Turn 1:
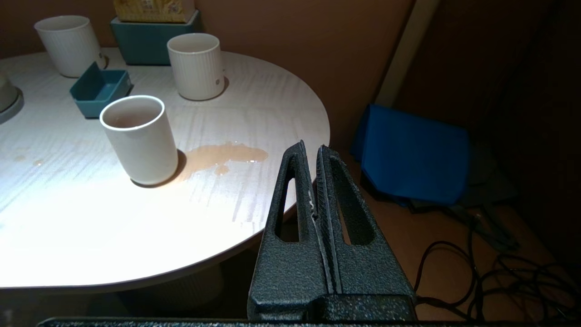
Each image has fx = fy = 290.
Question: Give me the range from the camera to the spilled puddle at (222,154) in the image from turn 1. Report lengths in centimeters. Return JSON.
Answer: {"answer_cm": 44.4}

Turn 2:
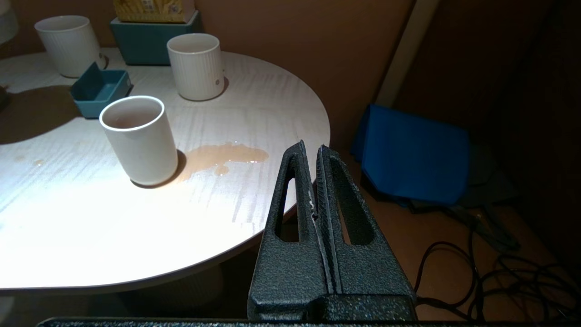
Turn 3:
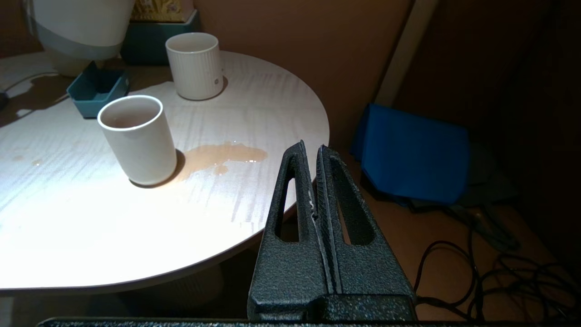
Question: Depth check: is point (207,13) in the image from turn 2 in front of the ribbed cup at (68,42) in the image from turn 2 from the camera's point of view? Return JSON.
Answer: {"answer": false}

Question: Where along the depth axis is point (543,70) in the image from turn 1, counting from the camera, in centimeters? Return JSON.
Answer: {"answer_cm": 64.4}

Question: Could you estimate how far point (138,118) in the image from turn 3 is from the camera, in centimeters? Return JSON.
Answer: {"answer_cm": 37.6}

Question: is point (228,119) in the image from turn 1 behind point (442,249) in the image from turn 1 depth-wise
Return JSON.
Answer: {"answer": false}

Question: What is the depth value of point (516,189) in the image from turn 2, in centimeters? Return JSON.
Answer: {"answer_cm": 72.9}

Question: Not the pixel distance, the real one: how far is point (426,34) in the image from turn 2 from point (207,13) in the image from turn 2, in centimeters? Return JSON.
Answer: {"answer_cm": 53.3}

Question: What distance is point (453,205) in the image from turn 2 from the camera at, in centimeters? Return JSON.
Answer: {"answer_cm": 72.6}

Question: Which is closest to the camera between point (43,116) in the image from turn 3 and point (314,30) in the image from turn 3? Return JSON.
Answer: {"answer": "point (43,116) in the image from turn 3"}

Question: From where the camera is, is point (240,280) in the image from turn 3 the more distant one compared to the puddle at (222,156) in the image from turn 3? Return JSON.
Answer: {"answer": true}

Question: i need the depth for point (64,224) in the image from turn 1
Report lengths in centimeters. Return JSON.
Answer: {"answer_cm": 34.4}

